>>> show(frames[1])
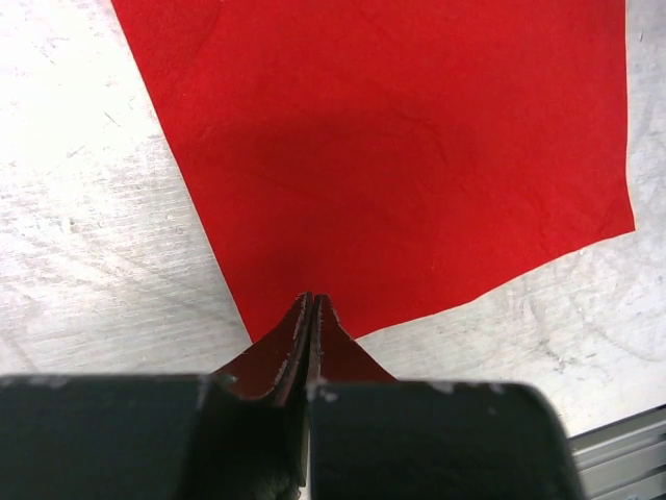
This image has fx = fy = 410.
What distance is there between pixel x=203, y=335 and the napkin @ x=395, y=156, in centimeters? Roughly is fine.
11 centimeters
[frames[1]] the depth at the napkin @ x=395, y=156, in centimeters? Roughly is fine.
17 centimeters
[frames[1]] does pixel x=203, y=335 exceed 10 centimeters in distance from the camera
yes
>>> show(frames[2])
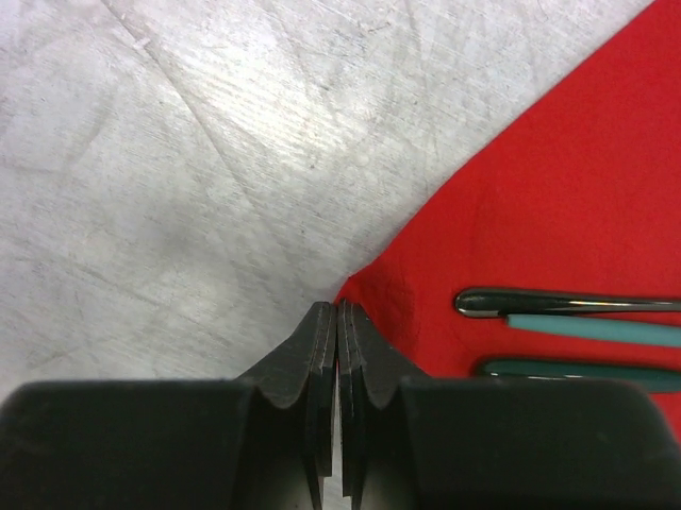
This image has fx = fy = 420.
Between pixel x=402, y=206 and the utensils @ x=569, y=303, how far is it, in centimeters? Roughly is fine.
7 centimeters
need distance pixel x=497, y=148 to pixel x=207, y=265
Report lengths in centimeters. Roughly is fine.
11 centimeters
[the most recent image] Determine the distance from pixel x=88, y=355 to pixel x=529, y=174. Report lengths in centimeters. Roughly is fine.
17 centimeters
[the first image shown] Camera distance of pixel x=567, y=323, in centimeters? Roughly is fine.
22 centimeters
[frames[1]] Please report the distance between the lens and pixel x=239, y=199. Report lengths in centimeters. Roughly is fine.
16 centimeters
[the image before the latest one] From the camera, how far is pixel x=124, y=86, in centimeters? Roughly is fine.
14 centimeters
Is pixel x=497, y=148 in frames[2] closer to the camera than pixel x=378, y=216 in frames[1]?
yes
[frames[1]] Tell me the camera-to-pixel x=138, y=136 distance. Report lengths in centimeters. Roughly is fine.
14 centimeters
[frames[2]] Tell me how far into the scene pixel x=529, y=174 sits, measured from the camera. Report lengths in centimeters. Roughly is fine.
15 centimeters
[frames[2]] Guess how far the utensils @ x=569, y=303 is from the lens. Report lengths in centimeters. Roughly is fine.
15 centimeters
